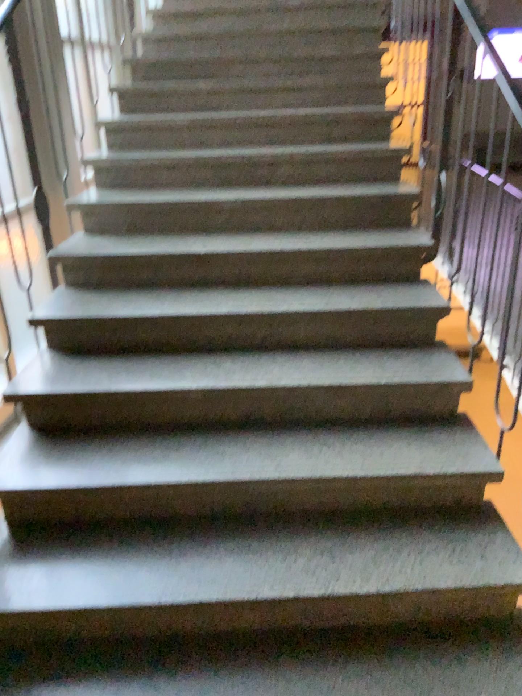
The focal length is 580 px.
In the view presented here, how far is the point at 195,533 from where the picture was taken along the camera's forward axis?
1776mm

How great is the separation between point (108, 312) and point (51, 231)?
1512 millimetres

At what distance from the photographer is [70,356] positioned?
224cm

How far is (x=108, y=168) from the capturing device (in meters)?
2.96

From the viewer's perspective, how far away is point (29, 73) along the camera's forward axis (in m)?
3.17

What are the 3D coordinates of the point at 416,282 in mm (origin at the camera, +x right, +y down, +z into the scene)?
(655, -242, 2447)

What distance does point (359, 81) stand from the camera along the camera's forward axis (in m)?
3.22

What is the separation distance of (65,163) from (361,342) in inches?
83.0

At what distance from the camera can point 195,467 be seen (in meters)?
1.82

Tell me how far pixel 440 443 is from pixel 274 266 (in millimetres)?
1023

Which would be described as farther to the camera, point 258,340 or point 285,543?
point 258,340

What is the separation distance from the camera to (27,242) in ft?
7.23

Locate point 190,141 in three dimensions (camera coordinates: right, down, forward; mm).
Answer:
(-372, -1066, 3123)

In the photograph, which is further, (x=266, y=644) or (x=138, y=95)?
(x=138, y=95)

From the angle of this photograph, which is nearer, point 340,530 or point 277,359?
point 340,530

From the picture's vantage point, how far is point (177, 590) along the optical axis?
5.22ft

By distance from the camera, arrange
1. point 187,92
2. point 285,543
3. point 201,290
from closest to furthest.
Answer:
1. point 285,543
2. point 201,290
3. point 187,92

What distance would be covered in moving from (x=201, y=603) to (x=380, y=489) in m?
0.64

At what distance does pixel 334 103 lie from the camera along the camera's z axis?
10.3ft

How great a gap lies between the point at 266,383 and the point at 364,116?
69.3 inches

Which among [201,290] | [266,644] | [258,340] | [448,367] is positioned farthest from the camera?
[201,290]

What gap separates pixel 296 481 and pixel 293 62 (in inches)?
102

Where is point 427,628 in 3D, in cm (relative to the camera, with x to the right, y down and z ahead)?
(47, 81, 164)
